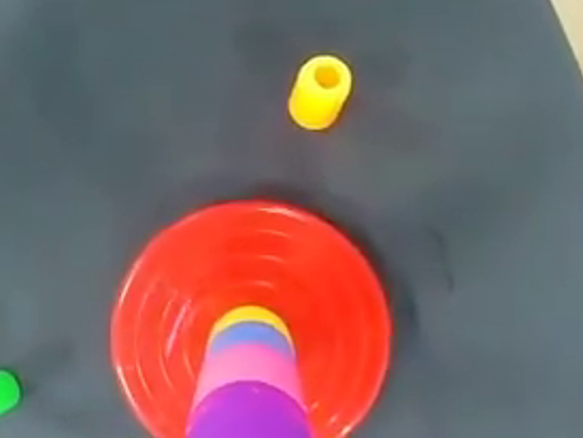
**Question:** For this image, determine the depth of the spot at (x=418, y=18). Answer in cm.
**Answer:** 29.5

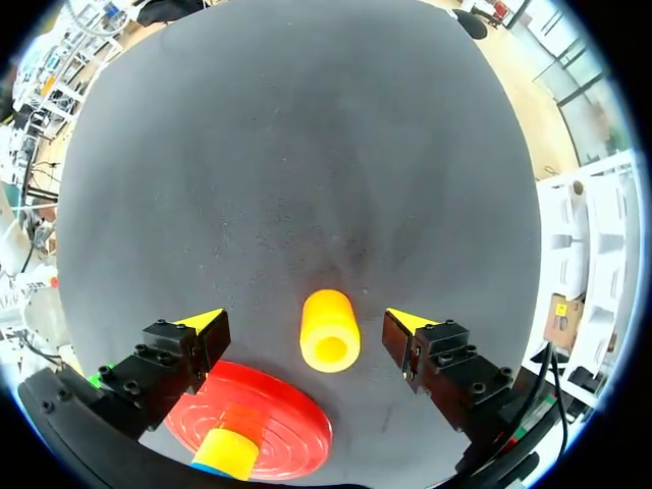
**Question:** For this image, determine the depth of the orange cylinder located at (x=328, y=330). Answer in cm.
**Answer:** 8.2

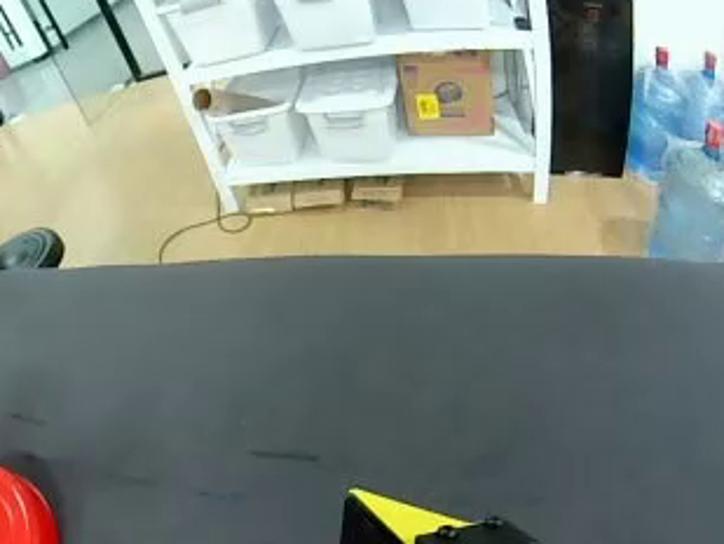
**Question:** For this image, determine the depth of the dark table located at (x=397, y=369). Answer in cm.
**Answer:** 32.6

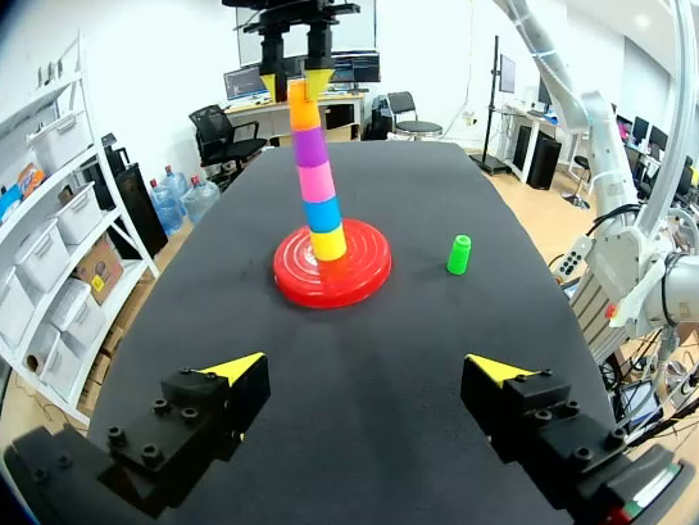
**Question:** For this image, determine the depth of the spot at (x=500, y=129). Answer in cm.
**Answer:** 265.3

